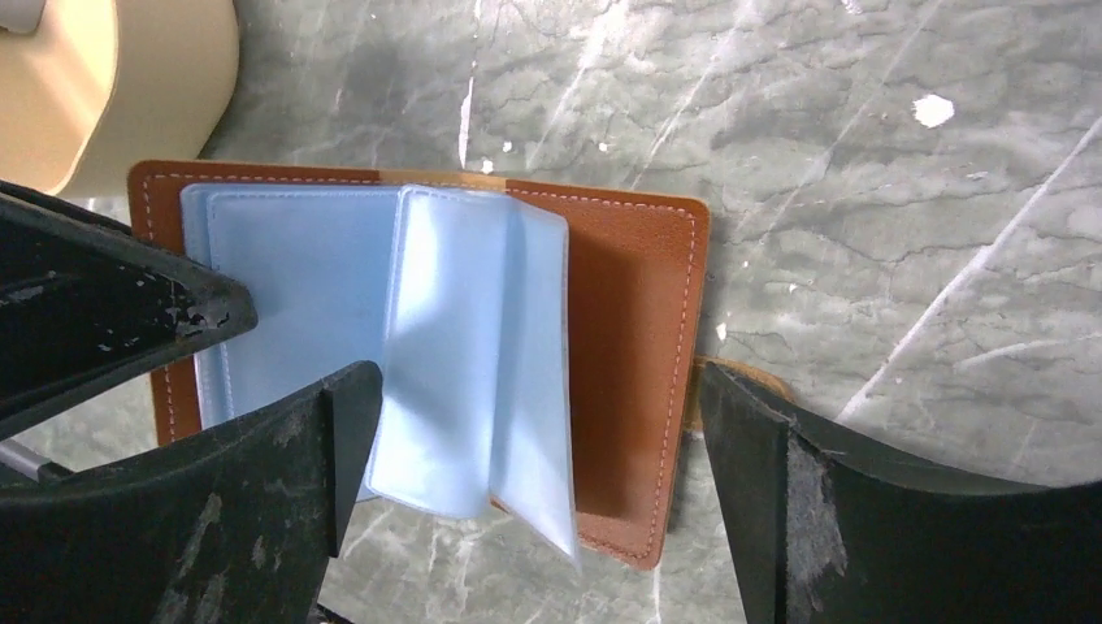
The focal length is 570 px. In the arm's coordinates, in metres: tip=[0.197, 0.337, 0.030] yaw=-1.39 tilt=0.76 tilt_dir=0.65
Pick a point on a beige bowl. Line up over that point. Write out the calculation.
Beige bowl: at (120, 74)
Going straight down, the gripper lands at: (539, 380)
Gap right in the picture ~ -0.117 m
Gap up in the picture ~ 0.081 m
Picture right, in the arm's axes = (cos(yaw), sin(yaw)) = (cos(-1.39), sin(-1.39)) = (0.180, -0.984)
Picture up, in the arm's axes = (-sin(yaw), cos(yaw)) = (0.984, 0.180)
Move = gap right * picture right + gap up * picture up = -0.117 * (0.180, -0.984) + 0.081 * (0.984, 0.180) = (0.059, 0.130) m
Target = tip + move = (0.197, 0.337) + (0.059, 0.130) = (0.256, 0.467) m
Distance to move = sqrt(0.059**2 + 0.130**2) = 0.143 m
Lined up to begin with (within 0.02 m)? 0.143 >= 0.02, so no
